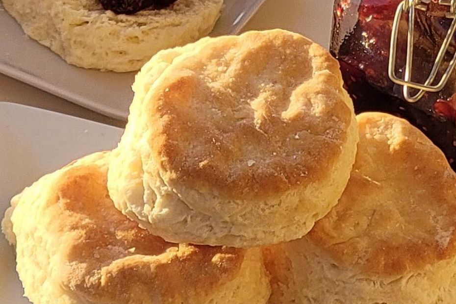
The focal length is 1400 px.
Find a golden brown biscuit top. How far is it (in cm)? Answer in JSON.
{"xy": [117, 244], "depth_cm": 37.0}
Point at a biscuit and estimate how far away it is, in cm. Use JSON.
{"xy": [235, 140], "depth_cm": 36.4}
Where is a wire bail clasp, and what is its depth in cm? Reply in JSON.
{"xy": [439, 61], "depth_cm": 41.3}
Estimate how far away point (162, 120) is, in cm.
36.3
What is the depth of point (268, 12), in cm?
54.5
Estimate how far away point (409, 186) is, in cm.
39.3
